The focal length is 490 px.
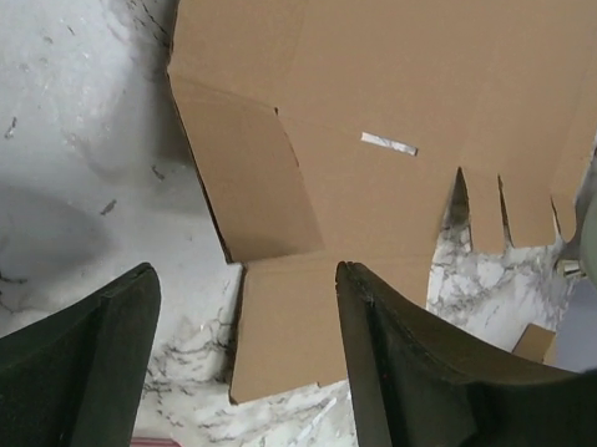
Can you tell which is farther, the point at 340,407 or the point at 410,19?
the point at 340,407

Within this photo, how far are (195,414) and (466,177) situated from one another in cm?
23.3

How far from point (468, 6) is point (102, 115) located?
22.8 cm

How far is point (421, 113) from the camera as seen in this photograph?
0.28 meters

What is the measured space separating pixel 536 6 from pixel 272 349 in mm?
309

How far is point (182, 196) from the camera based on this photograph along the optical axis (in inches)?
6.63

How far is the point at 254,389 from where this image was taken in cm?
21.7

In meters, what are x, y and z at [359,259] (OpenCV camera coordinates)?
(0.033, 0.020, 0.269)

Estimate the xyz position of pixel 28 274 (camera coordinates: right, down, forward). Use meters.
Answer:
(-0.077, 0.015, 0.135)

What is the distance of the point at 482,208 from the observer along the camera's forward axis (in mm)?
344

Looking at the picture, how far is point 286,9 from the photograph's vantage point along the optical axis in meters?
0.18

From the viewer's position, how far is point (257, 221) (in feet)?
0.49

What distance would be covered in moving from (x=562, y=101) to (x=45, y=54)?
470mm

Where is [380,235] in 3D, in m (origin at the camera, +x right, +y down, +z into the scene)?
(0.046, 0.007, 0.280)

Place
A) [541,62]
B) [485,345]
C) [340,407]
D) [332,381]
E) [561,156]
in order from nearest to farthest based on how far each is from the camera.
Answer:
[485,345]
[332,381]
[340,407]
[541,62]
[561,156]

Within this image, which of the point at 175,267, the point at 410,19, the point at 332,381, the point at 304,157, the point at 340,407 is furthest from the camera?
the point at 340,407

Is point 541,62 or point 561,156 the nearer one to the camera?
point 541,62

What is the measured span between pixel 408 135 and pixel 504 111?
0.436 ft

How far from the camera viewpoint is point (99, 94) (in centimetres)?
13.5

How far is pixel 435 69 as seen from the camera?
272 mm

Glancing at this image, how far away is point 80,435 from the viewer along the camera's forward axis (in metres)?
0.08

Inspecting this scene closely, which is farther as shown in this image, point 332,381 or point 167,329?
point 332,381

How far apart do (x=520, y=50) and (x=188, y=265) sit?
11.78 inches
